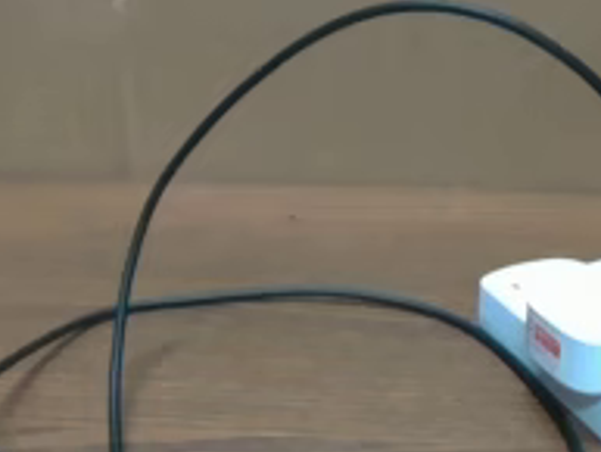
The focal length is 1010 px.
Query: Estimate the distance from the camera to the surface at <596, 141>. Reply in plain English.
Result: Around 23.9 in.
Query: Now find how far the surface at <151, 310> is from the surface at <85, 331>. Reply in plain English.
Result: That's roughly 1.3 in.
Query: Depth estimate for the surface at <85, 331>, please. Reply in plain English.
Result: 19.2 in.
Query: How much distance separates the camera from the surface at <151, 310>? Reply in plain English.
Result: It's roughly 19.8 in from the lens.
Query: What's the depth of the surface at <369, 226> in this frame? Reply in plain English.
Result: 23.0 in or so.
Query: Guess how far the white adapter at <593, 322> is from the lens. Reply in plain English.
Result: 15.1 in, roughly.
